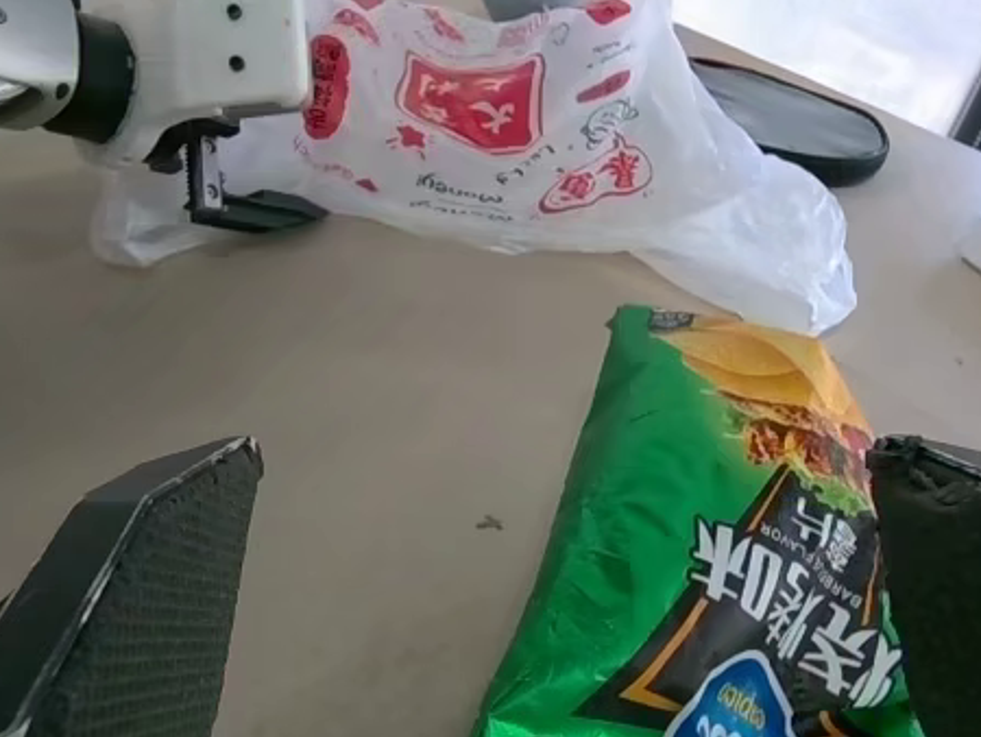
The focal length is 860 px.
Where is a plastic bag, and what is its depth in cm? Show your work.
Location: (561, 129)
Edges: (531, 249), (592, 6)
Apparent size = sqrt((592 - 531)**2 + (249 - 6)**2) = 251 px
Physical size ~ 13.2 cm
Distance = focal length * physical size / apparent size = 860 * 13.2 / 251 = 45.2 cm
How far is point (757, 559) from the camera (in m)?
0.216
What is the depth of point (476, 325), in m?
0.380
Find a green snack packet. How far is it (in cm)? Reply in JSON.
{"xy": [696, 735], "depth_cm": 18.9}
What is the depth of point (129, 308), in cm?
35.2
